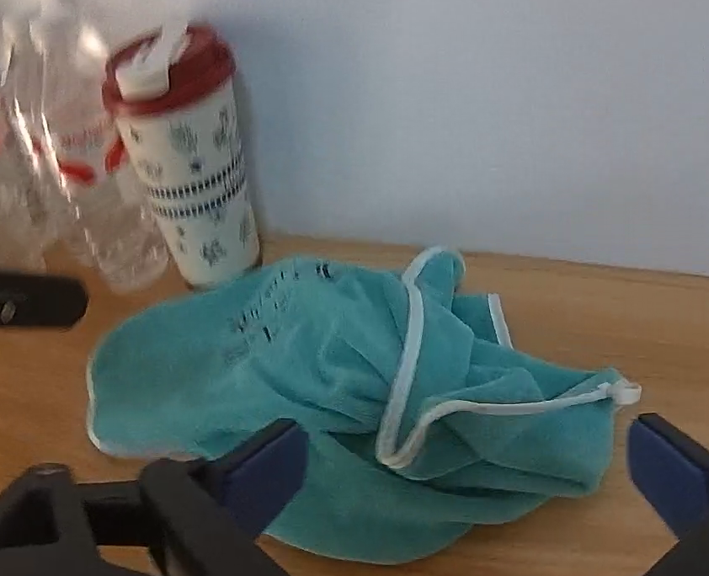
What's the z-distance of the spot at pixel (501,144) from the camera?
374 millimetres

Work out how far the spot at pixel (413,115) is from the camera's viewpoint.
380 millimetres

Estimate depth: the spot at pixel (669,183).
349 millimetres

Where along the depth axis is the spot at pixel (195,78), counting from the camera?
340 millimetres

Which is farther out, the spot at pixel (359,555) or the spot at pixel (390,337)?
the spot at pixel (390,337)

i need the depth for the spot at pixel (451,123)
375 millimetres

